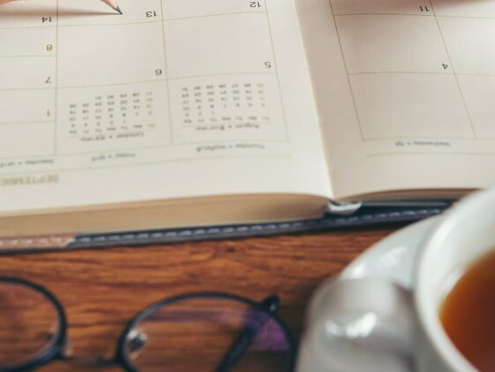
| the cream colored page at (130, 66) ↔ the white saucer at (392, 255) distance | 134 mm |
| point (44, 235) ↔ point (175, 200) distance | 49 mm |
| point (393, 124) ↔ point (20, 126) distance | 141 mm |
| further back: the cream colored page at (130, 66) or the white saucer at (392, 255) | The cream colored page |
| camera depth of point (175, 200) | 447 mm |
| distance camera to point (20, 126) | 469 mm |
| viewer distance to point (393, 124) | 476 mm |
